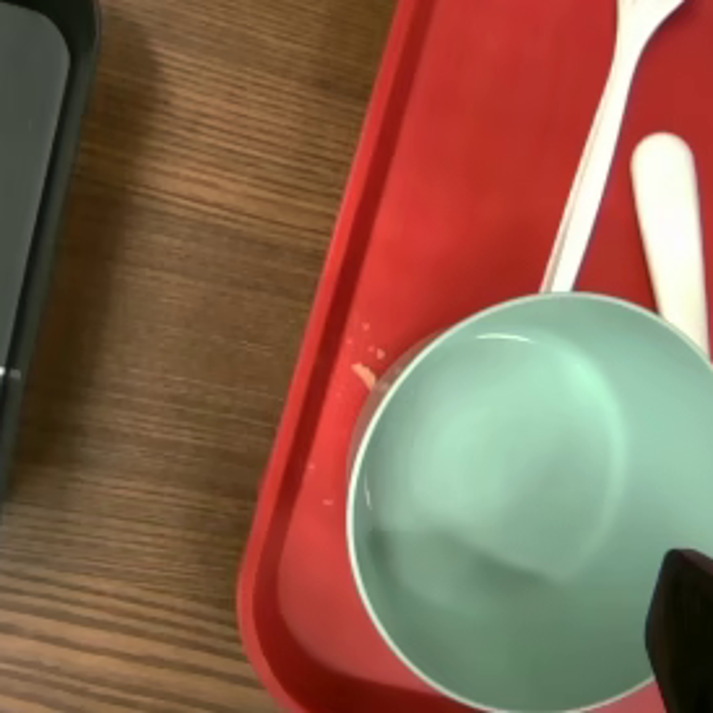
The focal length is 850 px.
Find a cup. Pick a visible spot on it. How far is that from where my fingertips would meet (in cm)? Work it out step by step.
Where the fingertips would meet: at (240, 592), depth ≈ 9.5 cm
Cup: at (550, 456), depth ≈ 27.6 cm
Ahead = object depth − fingertip depth = 27.6 − 9.5 = 18.1 cm
Right of the fingertips ≈ 10.0 cm
Down from the fingertips ≈ 2.0 cm
Total distance = √(ahead² + right² + down²) = √(18.1² + 10.0² + 2.0²) = 20.8 cm
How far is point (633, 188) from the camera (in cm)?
28.2
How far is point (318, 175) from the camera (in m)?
0.270
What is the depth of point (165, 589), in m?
0.268
